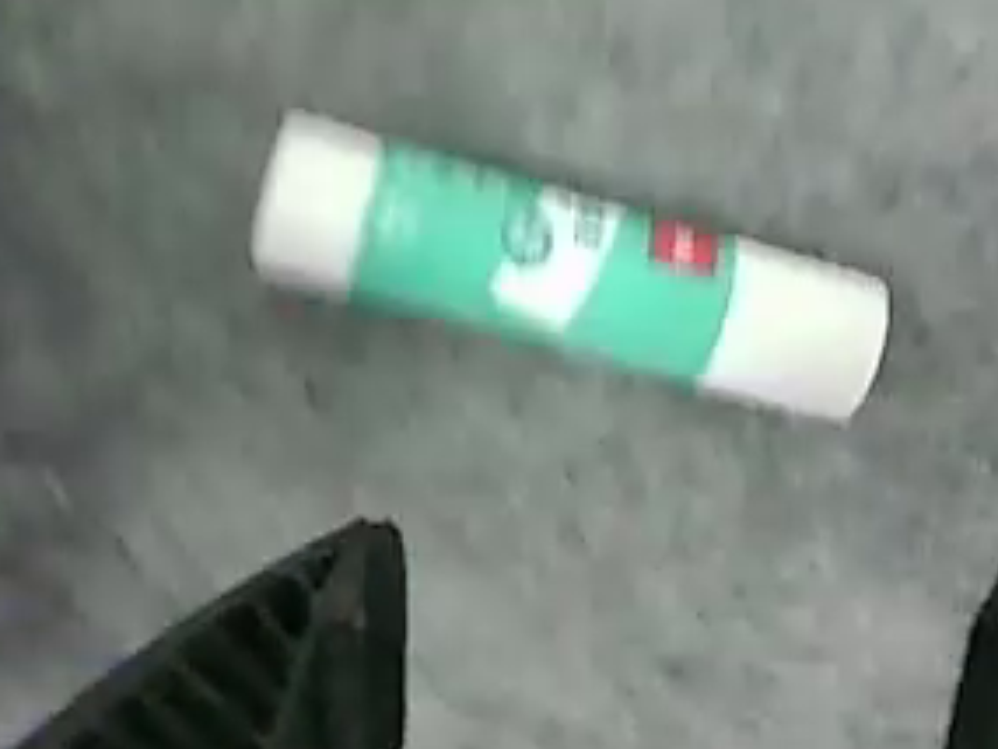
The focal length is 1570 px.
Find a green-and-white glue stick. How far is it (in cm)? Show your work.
Pixel: (572, 267)
Edge pixels: (259, 188), (879, 363)
Apparent size = √((879 − 259)² + (363 − 188)²) = 644 px
Real size ≈ 8.7 cm
Depth = focal length × real size / apparent size = 1570 × 8.7 / 644 = 21.2 cm
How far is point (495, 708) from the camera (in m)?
0.22
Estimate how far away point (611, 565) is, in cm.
22.4
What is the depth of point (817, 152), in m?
0.23
